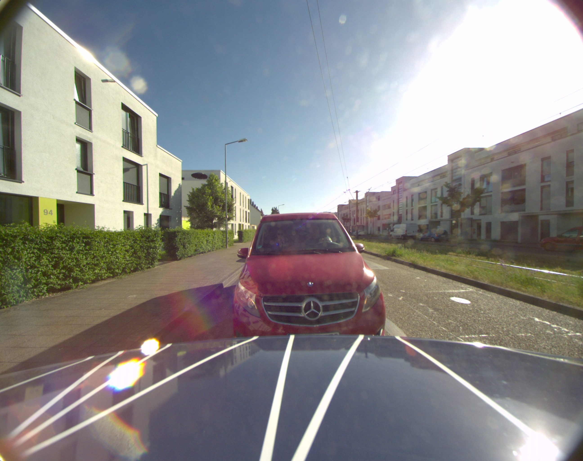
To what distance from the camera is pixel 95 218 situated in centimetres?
931

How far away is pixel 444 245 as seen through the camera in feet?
67.6

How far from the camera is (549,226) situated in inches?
787

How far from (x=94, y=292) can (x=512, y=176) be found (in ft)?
124

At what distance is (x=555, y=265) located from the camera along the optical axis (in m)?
8.80

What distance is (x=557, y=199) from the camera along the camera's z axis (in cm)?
1943

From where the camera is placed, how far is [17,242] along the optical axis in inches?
152

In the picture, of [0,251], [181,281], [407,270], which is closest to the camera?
[0,251]

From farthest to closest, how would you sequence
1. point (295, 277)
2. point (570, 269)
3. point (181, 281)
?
point (570, 269) → point (181, 281) → point (295, 277)

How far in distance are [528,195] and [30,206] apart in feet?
122

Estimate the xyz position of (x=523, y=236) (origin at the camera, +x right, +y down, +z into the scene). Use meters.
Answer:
(22.25, 0.37, 19.70)

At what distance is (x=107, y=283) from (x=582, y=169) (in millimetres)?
33550

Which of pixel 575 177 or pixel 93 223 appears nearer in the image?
pixel 93 223

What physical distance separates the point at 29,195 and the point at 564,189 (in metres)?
36.2

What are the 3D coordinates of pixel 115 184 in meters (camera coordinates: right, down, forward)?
(-8.97, -2.41, 10.34)

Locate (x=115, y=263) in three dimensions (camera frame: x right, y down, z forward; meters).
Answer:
(-5.30, 0.92, 6.13)

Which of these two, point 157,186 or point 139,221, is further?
point 157,186

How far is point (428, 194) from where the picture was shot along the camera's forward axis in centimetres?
3728

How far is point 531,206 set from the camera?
70.6ft

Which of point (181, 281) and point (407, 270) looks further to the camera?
point (407, 270)

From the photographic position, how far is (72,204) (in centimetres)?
830

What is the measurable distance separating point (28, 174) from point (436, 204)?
1742 inches

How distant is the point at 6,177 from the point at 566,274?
1895 centimetres
